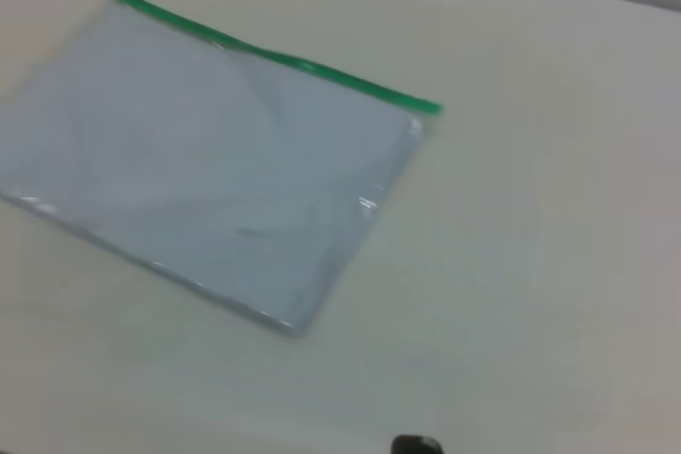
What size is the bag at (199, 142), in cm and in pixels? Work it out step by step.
Physical size ≈ 30.9 cm
Edge pixels: (41, 67), (372, 224)
Size in the image = √((372 − 41)² + (224 − 67)²) = 366 px
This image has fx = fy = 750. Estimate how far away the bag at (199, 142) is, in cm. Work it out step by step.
Depth = focal length × physical size ÷ size in the image = 750 × 30.9 ÷ 366 = 63.3 cm
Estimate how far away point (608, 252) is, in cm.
55.8
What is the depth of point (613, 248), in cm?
55.9
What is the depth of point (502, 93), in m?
0.638
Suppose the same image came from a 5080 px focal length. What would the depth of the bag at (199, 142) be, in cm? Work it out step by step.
Depth = focal length × physical size ÷ size in the image = 5080 × 30.9 ÷ 366 = 428.9 cm
